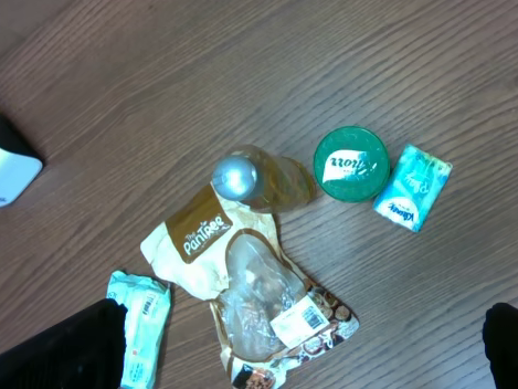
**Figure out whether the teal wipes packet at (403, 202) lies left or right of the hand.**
Right for the teal wipes packet at (403, 202).

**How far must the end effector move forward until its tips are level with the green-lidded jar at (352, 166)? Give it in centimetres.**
It's 20.8 cm.

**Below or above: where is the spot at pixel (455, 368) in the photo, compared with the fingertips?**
The spot at pixel (455, 368) appears below the fingertips in the photo.

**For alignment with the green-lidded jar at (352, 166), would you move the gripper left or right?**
Going by the photo, right.

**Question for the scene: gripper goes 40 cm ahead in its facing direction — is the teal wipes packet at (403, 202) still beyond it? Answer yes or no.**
No.

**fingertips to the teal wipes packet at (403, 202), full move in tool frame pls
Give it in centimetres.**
It's 8.6 cm to the right, 8.7 cm down and 24.3 cm forward in the gripper's frame.

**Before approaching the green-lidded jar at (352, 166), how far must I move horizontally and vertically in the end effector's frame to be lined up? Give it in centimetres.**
To line the gripper up with the green-lidded jar at (352, 166) in its own frame, it should move 3.1 cm to the right and 3.6 cm down.

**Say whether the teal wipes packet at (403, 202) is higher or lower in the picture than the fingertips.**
In the picture, the teal wipes packet at (403, 202) appears higher than the fingertips.

